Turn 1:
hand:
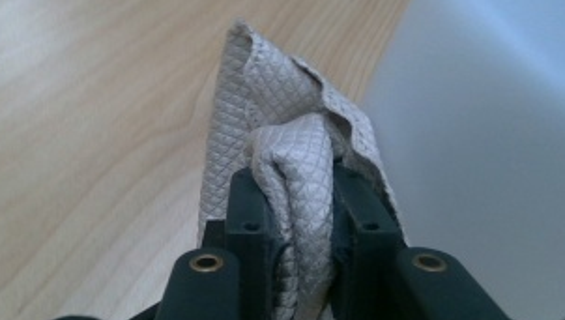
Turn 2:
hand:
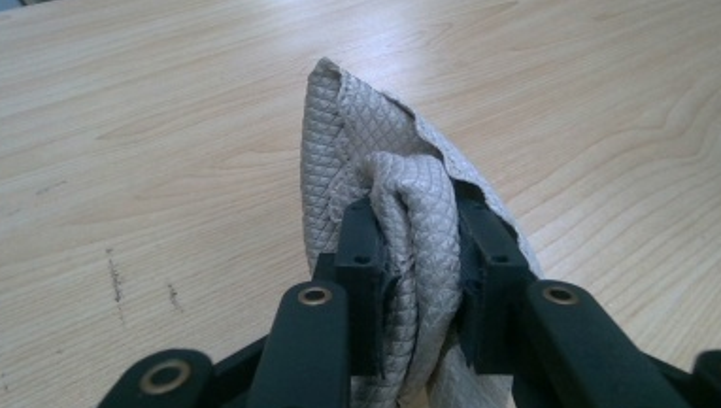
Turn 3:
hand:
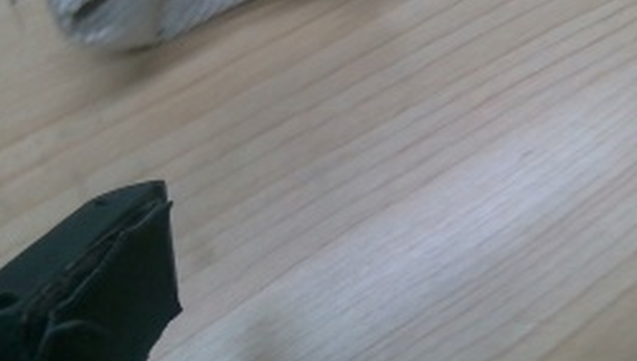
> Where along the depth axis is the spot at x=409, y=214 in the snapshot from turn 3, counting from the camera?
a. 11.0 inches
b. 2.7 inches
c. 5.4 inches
c
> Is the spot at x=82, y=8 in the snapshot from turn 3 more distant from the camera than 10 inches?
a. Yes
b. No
b
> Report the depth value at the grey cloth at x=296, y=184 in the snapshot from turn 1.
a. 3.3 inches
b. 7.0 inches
a
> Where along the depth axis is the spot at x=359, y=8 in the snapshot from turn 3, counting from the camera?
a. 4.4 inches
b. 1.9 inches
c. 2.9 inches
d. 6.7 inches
d
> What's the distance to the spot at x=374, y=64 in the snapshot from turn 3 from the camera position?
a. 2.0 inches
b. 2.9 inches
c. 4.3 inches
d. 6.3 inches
d
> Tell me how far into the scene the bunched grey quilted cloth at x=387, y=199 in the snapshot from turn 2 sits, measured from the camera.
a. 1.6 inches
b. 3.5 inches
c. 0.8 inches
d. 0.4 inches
b
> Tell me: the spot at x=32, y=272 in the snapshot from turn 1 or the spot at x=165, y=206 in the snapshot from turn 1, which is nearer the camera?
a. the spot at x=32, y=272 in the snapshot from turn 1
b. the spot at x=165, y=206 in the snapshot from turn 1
a
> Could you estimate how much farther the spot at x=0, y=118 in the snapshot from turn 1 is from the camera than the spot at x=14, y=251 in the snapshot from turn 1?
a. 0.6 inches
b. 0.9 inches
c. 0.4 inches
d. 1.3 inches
d
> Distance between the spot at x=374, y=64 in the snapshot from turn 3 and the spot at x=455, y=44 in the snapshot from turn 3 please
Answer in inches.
1.0 inches
